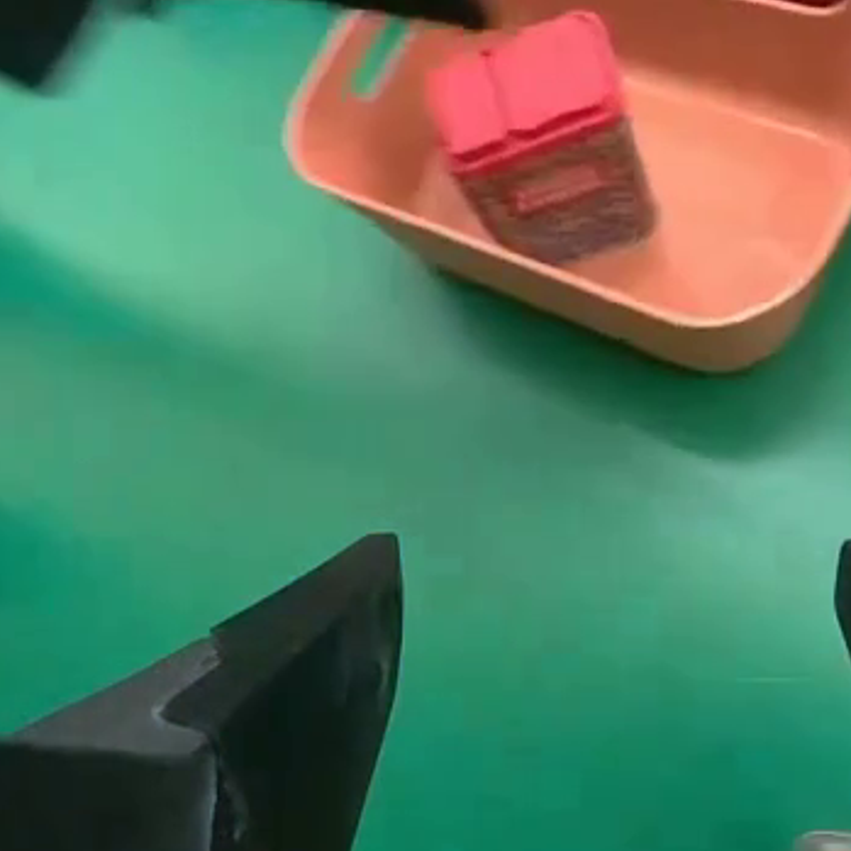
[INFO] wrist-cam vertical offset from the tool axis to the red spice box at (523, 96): up 6.9 centimeters
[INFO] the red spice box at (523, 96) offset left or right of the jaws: left 1.8 centimeters
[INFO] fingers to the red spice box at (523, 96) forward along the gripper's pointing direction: 19.9 centimeters
